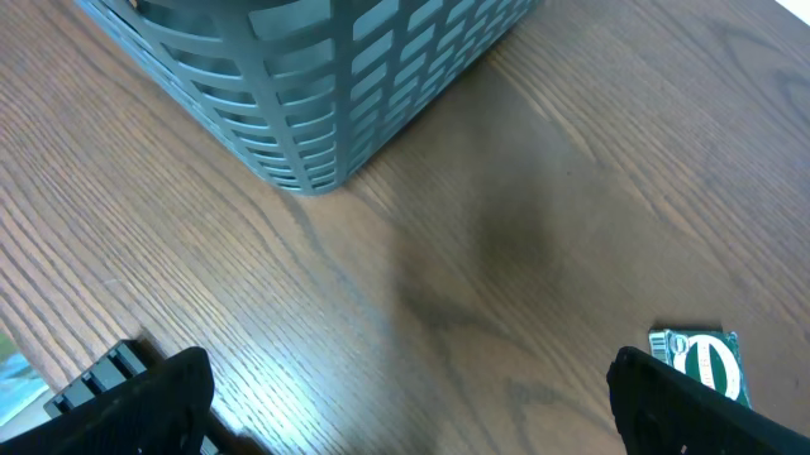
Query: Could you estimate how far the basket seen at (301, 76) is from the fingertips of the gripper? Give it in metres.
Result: 0.118 m
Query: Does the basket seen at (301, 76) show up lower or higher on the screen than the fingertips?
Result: higher
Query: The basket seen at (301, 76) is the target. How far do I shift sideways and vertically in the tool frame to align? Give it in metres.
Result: left: 0.041 m; up: 0.055 m
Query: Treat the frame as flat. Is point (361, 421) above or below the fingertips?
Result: below
